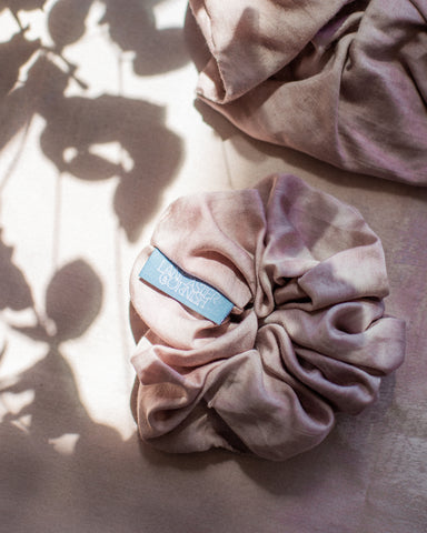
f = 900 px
* **the blue fabric label distance to camera:** 0.434 m
* **the large silk scrunchie near (268, 327) distance to camera:** 0.436 m
* **the spot at (180, 225) distance to camera:** 0.438 m
* **the spot at (57, 295) distance to camera:** 0.457 m
* **the spot at (385, 430) distance to camera:** 0.440 m
* **the spot at (238, 390) distance to camera:** 0.422 m
* **the blue fabric label near (185, 288) → the large silk scrunchie near (268, 327) length:** 0.045 m
